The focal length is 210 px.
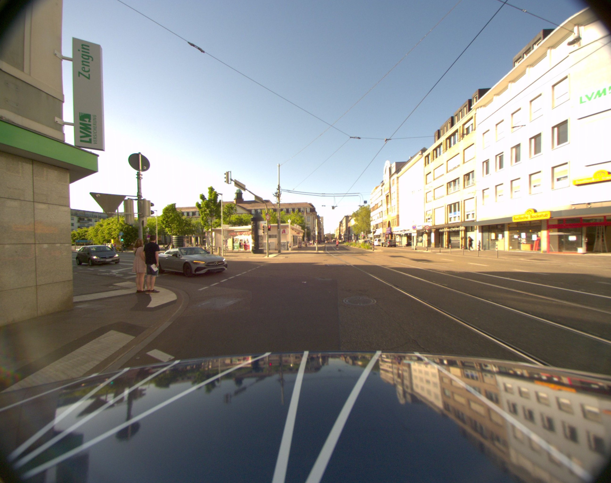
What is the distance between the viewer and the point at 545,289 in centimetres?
666

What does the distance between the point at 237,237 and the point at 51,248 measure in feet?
109

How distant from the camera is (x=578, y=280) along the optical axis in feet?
25.5

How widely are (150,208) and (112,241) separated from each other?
50933 mm

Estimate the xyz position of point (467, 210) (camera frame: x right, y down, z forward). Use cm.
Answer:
(1996, -416, 2663)

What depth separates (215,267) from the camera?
10.2 metres

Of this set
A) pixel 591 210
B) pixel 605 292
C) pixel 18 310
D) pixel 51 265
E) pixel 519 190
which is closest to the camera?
pixel 18 310

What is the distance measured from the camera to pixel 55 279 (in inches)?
188

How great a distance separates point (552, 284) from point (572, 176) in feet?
46.5

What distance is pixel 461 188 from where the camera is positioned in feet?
89.8

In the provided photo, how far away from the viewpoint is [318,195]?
2615 cm

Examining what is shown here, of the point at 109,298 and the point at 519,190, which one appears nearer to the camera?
the point at 109,298

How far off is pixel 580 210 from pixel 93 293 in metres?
25.5

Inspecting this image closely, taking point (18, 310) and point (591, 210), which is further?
point (591, 210)

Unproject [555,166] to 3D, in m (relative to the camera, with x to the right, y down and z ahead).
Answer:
(18.58, -5.76, 16.00)

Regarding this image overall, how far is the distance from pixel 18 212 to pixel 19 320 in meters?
2.11

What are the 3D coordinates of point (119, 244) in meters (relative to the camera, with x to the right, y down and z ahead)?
(-39.51, 0.10, 45.26)

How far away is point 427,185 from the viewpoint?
120 feet

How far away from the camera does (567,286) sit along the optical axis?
270 inches

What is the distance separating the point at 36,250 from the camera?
4.47 meters

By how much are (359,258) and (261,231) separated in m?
13.5

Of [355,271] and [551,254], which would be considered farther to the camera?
[551,254]

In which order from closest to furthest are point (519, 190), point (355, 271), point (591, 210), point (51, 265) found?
1. point (51, 265)
2. point (355, 271)
3. point (591, 210)
4. point (519, 190)
